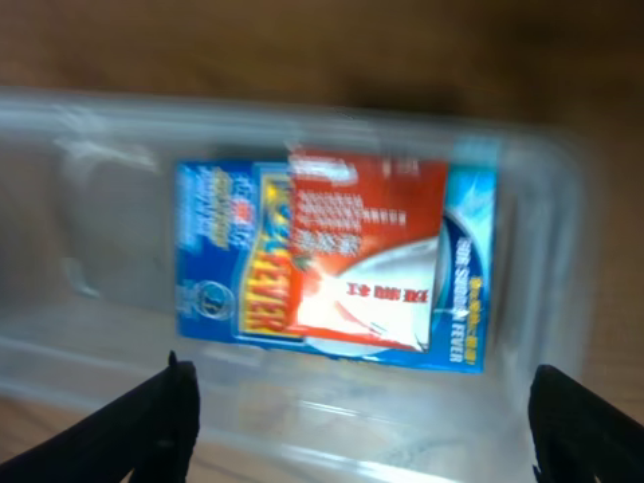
- end effector tip to the orange-red packet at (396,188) distance: 12 centimetres
- forward reach from the gripper tips to the container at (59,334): 18 centimetres
- the container left-right offset from the jaws: left by 22 centimetres
